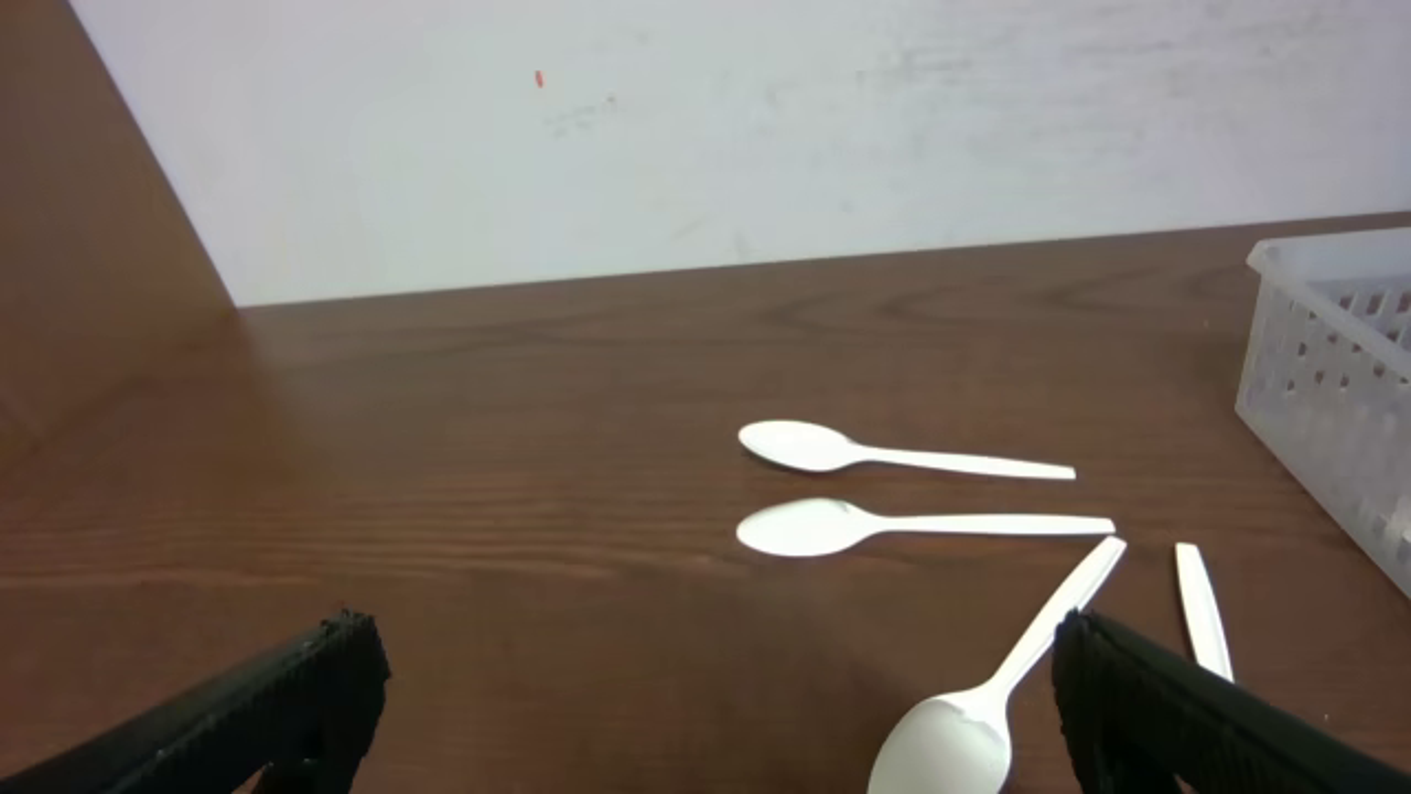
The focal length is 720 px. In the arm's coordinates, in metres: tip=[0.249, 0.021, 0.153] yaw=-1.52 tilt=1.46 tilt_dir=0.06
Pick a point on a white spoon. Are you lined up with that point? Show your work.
White spoon: pixel (942, 757)
Where the gripper would land, going straight down: below the picture
Error right in the picture ≈ 0.062 m
Error up in the picture ≈ 0.076 m
Picture right, in the arm's axes = (cos(yaw), sin(yaw)) = (cos(-1.52), sin(-1.52)) = (0.051, -0.999)
Picture up, in the arm's axes = (-sin(yaw), cos(yaw)) = (0.999, 0.051)
Move = error right × picture right + error up × picture up = 0.062 × (0.051, -0.999) + 0.076 × (0.999, 0.051) = (0.079, -0.058) m
New position = tip + move = (0.249, 0.021) + (0.079, -0.058) = (0.328, -0.037) m
Length of the move = √(0.079² + (-0.058)²) = 0.098 m
Lined up (within 0.02 m)? 0.098 ≥ 0.02, so no
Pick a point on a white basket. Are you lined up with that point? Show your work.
White basket: pixel (1326, 384)
Where the gripper would land, going straight down: below the picture
Error right in the picture ≈ 0.248 m
Error up in the picture ≈ 0.193 m
Picture right, in the arm's axes = (cos(yaw), sin(yaw)) = (cos(-1.52), sin(-1.52)) = (0.051, -0.999)
Picture up, in the arm's axes = (-sin(yaw), cos(yaw)) = (0.999, 0.051)
Move = error right × picture right + error up × picture up = 0.248 × (0.051, -0.999) + 0.193 × (0.999, 0.051) = (0.205, -0.238) m
New position = tip + move = (0.249, 0.021) + (0.205, -0.238) = (0.454, -0.217) m
Length of the move = √(0.205² + (-0.238)²) = 0.314 m
Lined up (within 0.02 m)? 0.314 ≥ 0.02, so no
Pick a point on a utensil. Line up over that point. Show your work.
Utensil: pixel (1198, 594)
Where the gripper would land, going straight down: below the picture
Error right in the picture ≈ 0.178 m
Error up in the picture ≈ 0.136 m
Picture right, in the arm's axes = (cos(yaw), sin(yaw)) = (cos(-1.52), sin(-1.52)) = (0.051, -0.999)
Picture up, in the arm's axes = (-sin(yaw), cos(yaw)) = (0.999, 0.051)
Move = error right × picture right + error up × picture up = 0.178 × (0.051, -0.999) + 0.136 × (0.999, 0.051) = (0.145, -0.171) m
New position = tip + move = (0.249, 0.021) + (0.145, -0.171) = (0.394, -0.150) m
Length of the move = √(0.145² + (-0.171)²) = 0.224 m
Lined up before the move (within 0.02 m)? 0.224 ≥ 0.02, so no
